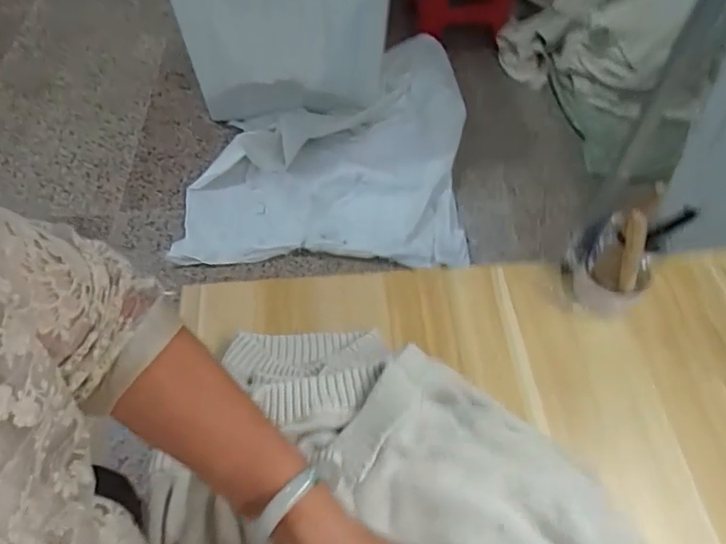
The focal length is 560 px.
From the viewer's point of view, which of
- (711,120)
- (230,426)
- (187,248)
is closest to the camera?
(230,426)

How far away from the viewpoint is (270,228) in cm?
169.8

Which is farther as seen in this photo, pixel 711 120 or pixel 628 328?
pixel 711 120

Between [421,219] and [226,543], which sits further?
[421,219]

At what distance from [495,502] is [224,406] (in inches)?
8.90

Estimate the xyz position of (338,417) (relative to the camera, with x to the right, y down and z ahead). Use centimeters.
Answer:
(-2.2, 13.2, 51.3)

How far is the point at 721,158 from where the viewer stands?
134.9 centimetres

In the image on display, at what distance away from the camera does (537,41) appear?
222.9 cm

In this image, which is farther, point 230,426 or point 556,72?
point 556,72

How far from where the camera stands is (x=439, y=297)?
0.715 meters

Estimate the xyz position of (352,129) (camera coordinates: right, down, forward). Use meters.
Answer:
(-0.036, -0.494, 1.952)

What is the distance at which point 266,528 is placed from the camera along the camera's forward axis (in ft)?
1.138

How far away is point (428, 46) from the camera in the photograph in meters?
2.197

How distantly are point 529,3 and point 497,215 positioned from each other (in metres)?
1.158

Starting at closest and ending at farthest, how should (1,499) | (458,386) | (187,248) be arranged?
(1,499), (458,386), (187,248)

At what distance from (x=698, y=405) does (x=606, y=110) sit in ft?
5.847

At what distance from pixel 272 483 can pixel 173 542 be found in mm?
211

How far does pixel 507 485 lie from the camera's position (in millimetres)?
449

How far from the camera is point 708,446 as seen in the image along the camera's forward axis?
59.9cm

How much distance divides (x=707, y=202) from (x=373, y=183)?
0.915 metres

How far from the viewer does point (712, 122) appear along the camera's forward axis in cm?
135.3

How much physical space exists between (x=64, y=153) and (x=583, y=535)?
1.967m

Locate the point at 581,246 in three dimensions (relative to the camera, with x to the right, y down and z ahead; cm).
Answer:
(28.0, -3.2, 72.3)
